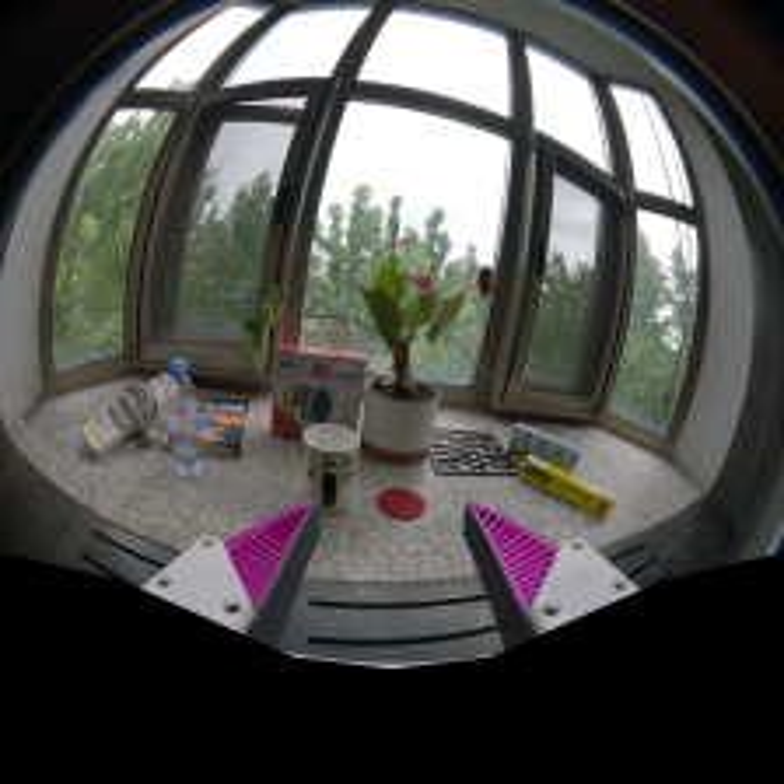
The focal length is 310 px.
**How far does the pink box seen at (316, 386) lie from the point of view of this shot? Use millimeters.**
665 millimeters

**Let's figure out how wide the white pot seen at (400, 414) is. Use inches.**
5.7 inches

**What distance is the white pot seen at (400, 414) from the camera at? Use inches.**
24.7 inches

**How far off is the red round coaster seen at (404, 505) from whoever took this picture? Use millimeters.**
529 millimeters

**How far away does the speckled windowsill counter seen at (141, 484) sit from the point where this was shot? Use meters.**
0.392 meters

